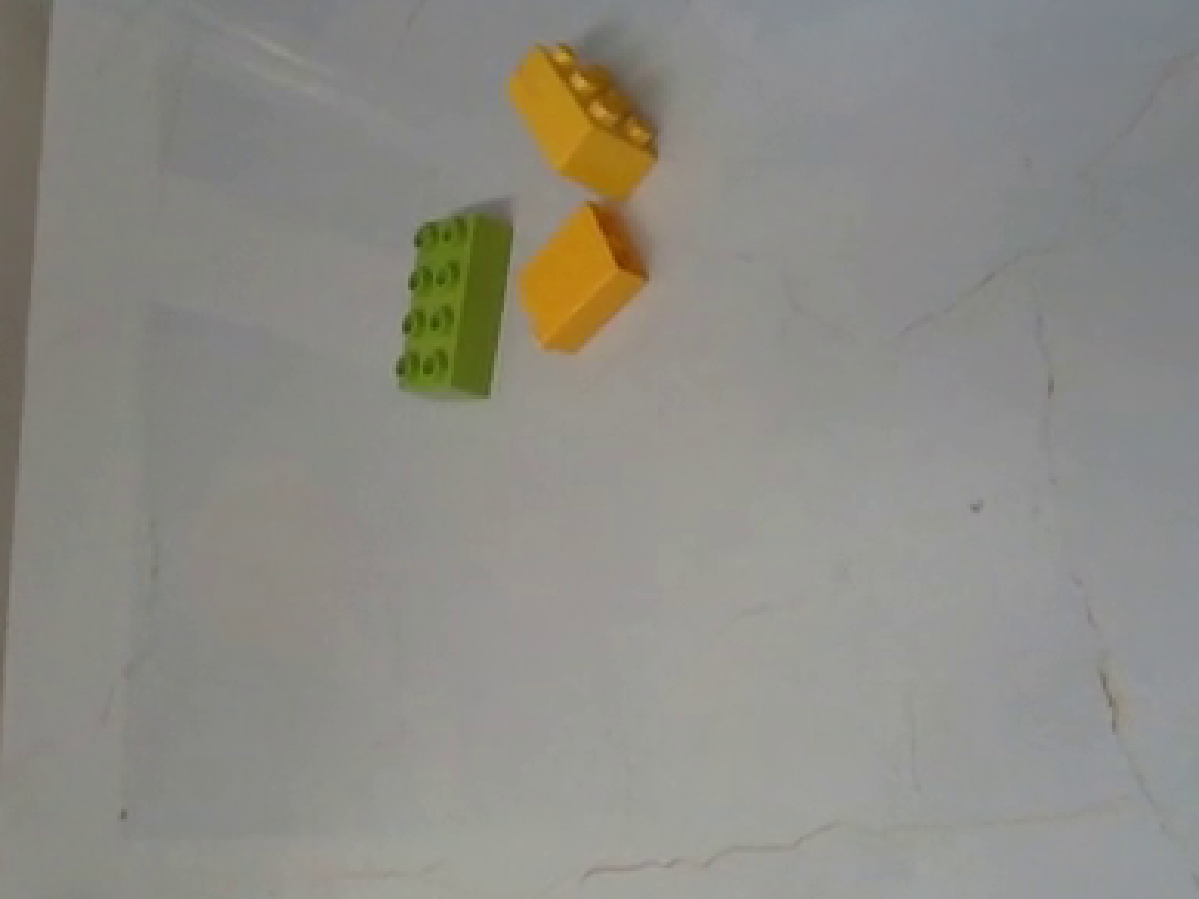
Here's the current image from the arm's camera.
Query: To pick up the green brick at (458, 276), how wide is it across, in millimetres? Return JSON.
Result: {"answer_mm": 33}
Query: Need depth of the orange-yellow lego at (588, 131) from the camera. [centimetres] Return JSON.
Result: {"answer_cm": 37.4}
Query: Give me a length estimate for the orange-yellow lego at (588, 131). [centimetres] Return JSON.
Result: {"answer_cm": 5.6}
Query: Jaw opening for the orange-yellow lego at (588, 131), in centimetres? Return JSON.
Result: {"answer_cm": 3.2}
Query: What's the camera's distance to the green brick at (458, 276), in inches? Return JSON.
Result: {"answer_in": 17.1}
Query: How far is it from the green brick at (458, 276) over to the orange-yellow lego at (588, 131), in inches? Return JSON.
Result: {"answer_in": 3.1}
